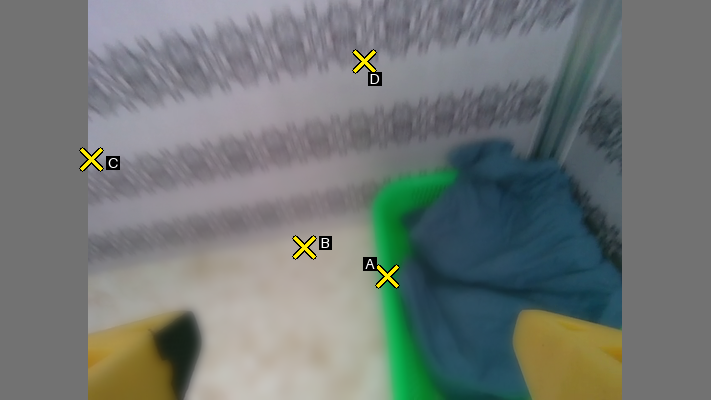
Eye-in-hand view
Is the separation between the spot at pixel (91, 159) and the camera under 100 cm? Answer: Yes.
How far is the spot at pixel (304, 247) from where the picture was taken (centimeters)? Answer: About 59.4 cm.
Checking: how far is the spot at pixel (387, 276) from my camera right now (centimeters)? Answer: About 42.6 cm.
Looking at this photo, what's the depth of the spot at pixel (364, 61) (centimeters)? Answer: About 38.4 cm.
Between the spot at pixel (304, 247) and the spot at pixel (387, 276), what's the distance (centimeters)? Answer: About 21.6 cm.
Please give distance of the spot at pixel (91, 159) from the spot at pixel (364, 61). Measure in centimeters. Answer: About 38.6 cm.
